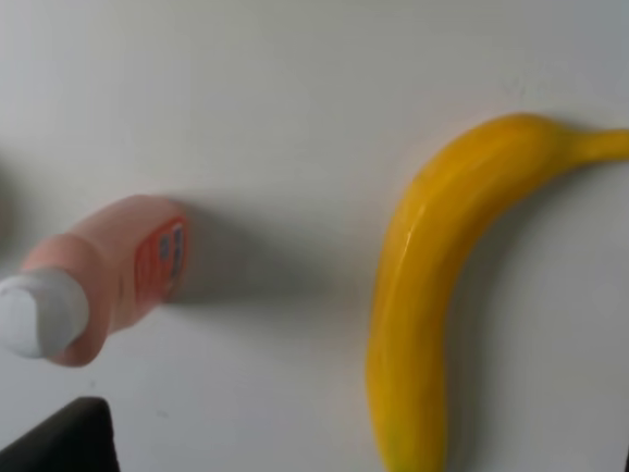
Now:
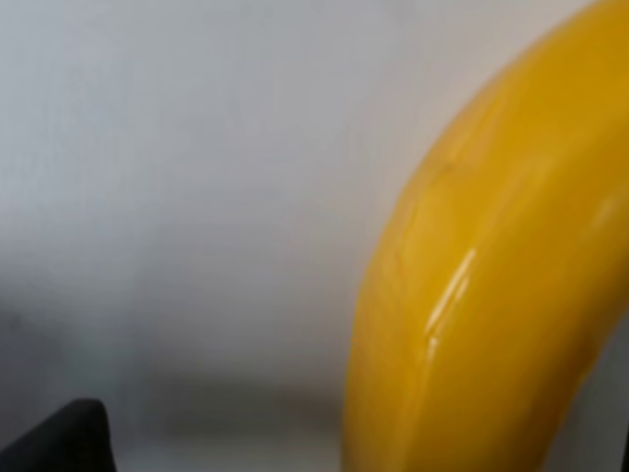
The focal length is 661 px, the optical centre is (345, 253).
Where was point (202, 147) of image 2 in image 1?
[307, 161]
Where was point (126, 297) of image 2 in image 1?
[266, 224]
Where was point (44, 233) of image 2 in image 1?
[237, 193]
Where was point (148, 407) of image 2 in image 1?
[268, 279]
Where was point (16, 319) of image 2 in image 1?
[218, 231]
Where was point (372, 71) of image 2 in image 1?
[377, 135]
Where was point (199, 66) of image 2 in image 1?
[309, 129]
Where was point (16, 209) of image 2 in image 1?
[228, 182]
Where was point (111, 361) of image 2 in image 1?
[255, 255]
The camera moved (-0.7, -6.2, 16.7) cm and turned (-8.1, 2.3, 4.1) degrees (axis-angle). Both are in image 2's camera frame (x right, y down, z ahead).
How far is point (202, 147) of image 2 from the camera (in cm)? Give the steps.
Same point in image 1: (307, 161)
Lens distortion: small
Without the rotation = (307, 161) rotated by (8.1, -2.3, -4.1) degrees = (269, 67)
Parallax in y = 67 − 147 = -80 px
Pixels from centre = 67 − 253 = -186 px
Depth = (focal length × move down − pixels from centre × move ahead) / parallax = (661 × (-6.2) − (-186) × 16.7) / (-80) = (-4098.2 − (-3106.2)) / (-80) = -992 / (-80) = 12.4 cm
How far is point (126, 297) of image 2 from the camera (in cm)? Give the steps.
Same point in image 1: (266, 224)
Lens distortion: small
Without the rotation = (266, 224) rotated by (8.1, -2.3, -4.1) degrees = (232, 136)
Parallax in y = 136 − 297 = -161 px
Pixels from centre = 136 − 253 = -117 px
Depth = (focal length × move down − pixels from centre × move ahead) / parallax = (661 × (-6.2) − (-117) × 16.7) / (-161) = (-4098.2 − (-1953.9)) / (-161) = -2144.3 / (-161) = 13.3 cm
